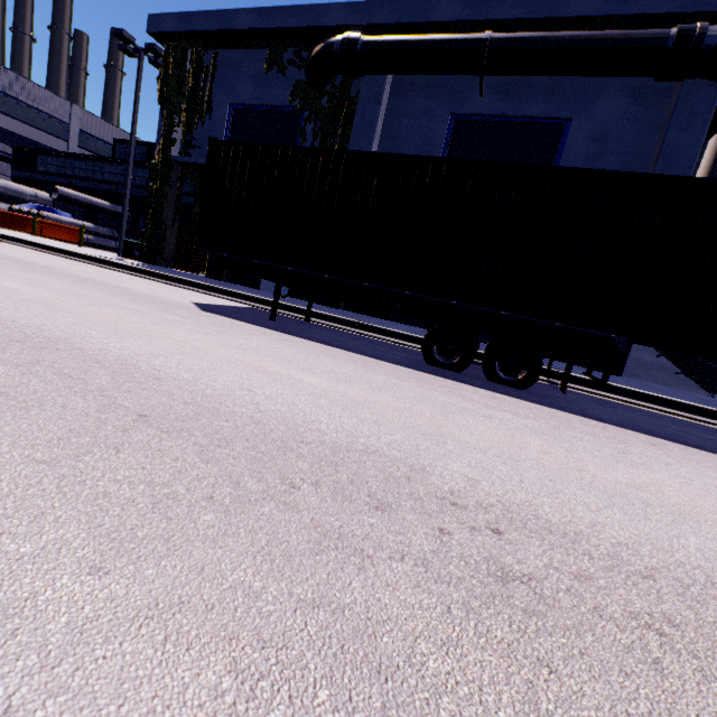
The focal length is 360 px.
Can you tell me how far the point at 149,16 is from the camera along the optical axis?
620 inches

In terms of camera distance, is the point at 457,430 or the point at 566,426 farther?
the point at 566,426

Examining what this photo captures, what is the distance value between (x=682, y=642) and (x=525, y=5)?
1568cm

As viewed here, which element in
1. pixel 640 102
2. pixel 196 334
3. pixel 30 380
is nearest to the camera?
pixel 30 380

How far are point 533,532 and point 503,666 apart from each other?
2.76ft

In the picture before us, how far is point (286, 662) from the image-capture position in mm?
889

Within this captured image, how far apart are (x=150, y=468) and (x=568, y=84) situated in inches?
621

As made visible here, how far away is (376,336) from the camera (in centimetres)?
909

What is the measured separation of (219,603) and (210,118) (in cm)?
2034

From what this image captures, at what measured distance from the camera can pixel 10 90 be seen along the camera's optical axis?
36094 mm

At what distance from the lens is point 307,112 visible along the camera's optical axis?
48.5ft

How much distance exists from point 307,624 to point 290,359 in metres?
3.56

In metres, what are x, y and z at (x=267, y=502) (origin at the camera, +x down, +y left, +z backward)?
(0.60, 0.38, -1.50)

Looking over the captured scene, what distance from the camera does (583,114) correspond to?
11.6 meters

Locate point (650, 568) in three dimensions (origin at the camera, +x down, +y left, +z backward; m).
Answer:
(0.96, -1.34, -1.65)

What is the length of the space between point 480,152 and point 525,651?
48.7 ft

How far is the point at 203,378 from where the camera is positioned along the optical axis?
2938mm

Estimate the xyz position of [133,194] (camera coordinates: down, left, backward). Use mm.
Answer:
(-13899, 19022, -30359)

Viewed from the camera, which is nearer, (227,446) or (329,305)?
(227,446)

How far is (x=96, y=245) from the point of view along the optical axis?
96.0 ft

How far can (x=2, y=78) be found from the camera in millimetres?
35375

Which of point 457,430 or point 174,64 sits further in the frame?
point 174,64

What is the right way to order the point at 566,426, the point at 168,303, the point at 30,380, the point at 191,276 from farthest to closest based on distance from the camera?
1. the point at 191,276
2. the point at 168,303
3. the point at 566,426
4. the point at 30,380
